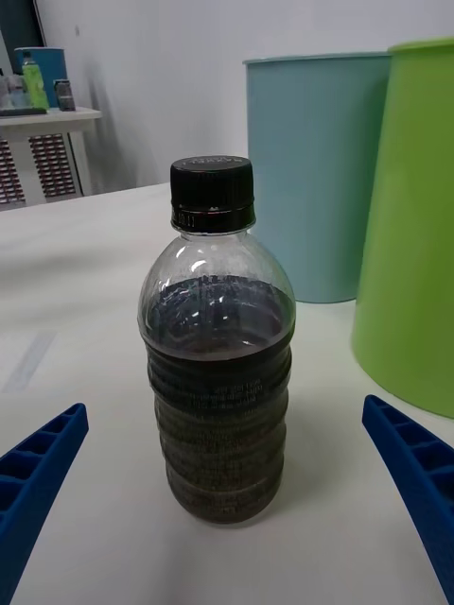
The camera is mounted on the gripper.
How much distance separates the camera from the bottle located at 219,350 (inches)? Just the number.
5.4
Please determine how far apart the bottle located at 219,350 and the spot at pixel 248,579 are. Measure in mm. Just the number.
127
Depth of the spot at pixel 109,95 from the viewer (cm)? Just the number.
161.3
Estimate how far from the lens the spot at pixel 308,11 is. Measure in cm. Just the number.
55.0
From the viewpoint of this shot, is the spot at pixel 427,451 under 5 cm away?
Nope.
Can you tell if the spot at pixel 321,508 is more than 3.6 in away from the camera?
Yep.
